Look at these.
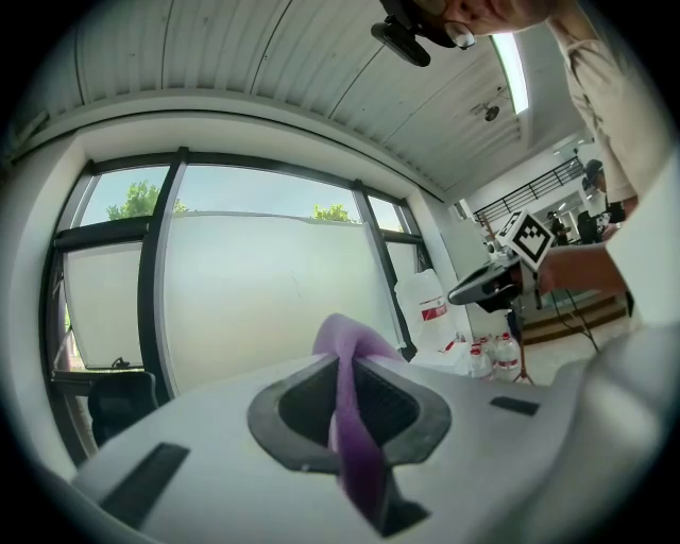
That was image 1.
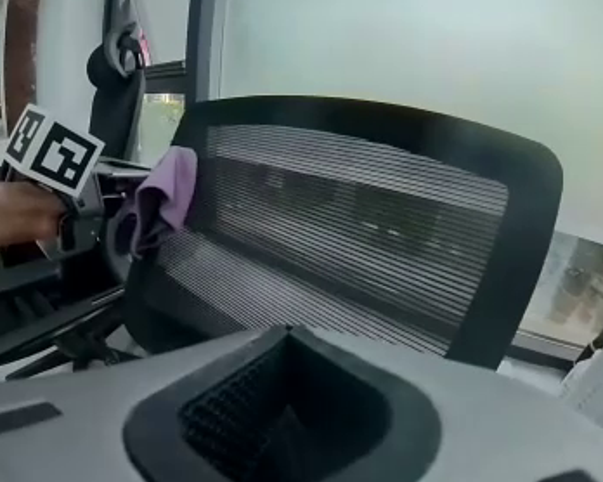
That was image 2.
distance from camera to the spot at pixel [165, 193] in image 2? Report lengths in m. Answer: 0.3
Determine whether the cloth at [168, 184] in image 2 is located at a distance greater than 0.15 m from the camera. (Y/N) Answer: Y.
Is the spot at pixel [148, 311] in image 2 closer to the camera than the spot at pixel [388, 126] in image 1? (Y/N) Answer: Y.
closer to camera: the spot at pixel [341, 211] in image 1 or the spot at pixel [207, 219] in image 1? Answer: spot at pixel [207, 219] in image 1
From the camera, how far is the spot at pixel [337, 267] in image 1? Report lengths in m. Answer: 1.3
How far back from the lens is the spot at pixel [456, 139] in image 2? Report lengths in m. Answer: 0.2
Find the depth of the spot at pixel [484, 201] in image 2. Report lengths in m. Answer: 0.2
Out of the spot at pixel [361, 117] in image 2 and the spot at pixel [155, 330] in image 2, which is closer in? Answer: spot at pixel [361, 117] in image 2
